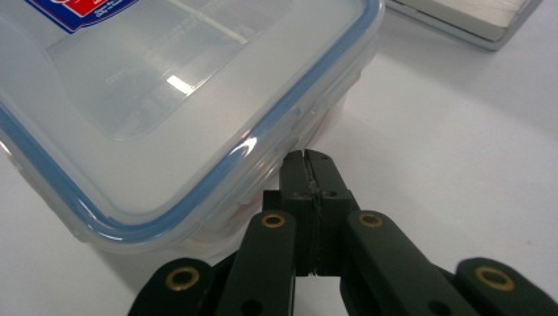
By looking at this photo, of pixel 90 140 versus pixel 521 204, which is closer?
pixel 521 204

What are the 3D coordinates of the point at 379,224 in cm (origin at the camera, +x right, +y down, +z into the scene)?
(2.4, 1.6, 6.9)

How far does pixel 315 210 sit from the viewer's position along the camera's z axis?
0.260ft

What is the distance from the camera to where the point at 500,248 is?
127 millimetres

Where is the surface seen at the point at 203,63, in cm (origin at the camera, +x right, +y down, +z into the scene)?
(-4.8, -5.9, 18.1)

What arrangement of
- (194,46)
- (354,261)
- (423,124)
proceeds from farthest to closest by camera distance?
(194,46)
(423,124)
(354,261)

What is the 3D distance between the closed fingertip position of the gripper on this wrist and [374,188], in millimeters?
50

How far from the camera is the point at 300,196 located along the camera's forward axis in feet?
0.26

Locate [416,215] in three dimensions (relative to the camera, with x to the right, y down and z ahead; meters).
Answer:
(0.066, 0.027, 0.135)

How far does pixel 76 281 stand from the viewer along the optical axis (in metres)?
0.13

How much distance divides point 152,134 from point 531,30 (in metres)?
0.24

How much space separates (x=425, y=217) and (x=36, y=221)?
19.4 centimetres

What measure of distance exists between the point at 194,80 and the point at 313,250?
13.6 cm

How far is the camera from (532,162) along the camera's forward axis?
143 millimetres

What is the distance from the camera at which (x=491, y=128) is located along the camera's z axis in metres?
0.15

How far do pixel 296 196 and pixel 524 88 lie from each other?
167 millimetres

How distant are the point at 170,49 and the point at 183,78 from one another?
26 mm

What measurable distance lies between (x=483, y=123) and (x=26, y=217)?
0.25 meters

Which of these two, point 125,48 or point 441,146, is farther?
point 125,48

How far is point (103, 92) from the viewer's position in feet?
0.57

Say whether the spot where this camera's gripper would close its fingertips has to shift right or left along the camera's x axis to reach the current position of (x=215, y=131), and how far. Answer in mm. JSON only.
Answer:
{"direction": "left", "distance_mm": 44}

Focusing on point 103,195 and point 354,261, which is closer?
point 354,261

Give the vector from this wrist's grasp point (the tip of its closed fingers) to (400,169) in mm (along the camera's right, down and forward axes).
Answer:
(54, -1, 33)

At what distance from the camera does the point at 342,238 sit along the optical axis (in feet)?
0.24

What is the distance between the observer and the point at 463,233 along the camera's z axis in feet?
0.43

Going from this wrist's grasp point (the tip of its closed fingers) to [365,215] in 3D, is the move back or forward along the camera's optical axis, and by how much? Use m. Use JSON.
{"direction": "back", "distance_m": 0.040}

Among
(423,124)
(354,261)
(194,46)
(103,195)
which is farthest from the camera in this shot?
(194,46)
